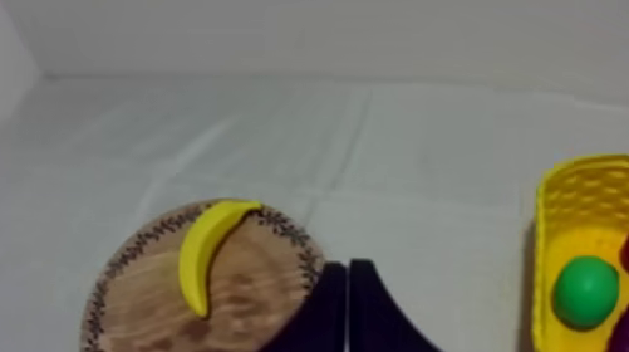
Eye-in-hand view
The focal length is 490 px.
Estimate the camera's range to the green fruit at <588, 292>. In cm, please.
36.8 cm.
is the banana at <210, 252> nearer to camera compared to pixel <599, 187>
No.
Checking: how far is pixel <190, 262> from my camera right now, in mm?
511 mm.
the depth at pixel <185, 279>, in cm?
50.2 cm.
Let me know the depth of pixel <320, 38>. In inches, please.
26.1 in.
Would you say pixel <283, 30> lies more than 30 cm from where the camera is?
Yes.
